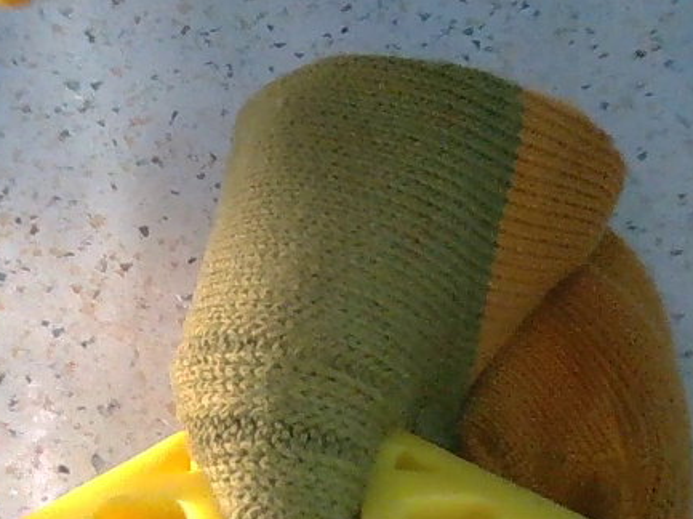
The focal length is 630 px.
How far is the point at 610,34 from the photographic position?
0.156 m

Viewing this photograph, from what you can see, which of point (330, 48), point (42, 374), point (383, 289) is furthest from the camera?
point (330, 48)

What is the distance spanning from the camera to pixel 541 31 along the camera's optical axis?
15.6 cm

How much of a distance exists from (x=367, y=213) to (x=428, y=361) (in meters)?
0.022

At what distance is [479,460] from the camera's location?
11.0 centimetres

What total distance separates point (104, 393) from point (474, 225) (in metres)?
0.085

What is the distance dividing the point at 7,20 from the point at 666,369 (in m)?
0.178

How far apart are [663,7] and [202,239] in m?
0.126

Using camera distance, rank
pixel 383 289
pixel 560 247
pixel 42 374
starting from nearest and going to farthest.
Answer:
pixel 383 289 → pixel 560 247 → pixel 42 374

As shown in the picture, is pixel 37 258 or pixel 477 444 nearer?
pixel 477 444

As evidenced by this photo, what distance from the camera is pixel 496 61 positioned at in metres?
0.153

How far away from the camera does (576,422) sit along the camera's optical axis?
4.32 inches

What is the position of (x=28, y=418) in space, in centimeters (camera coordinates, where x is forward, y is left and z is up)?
(12.5, 6.6, -3.3)

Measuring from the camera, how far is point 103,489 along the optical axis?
0.234 feet

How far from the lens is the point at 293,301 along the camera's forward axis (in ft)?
0.250

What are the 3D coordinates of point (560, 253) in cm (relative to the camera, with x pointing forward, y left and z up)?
(10.1, -3.3, 0.1)

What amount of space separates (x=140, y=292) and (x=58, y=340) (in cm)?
2.0

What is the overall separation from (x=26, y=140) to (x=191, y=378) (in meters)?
0.103

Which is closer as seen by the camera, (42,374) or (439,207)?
(439,207)

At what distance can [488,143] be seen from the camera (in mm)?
85

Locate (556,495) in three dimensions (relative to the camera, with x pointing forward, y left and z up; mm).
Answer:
(109, -35, -39)

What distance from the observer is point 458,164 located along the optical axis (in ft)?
0.275

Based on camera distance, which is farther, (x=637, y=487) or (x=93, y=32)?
(x=93, y=32)
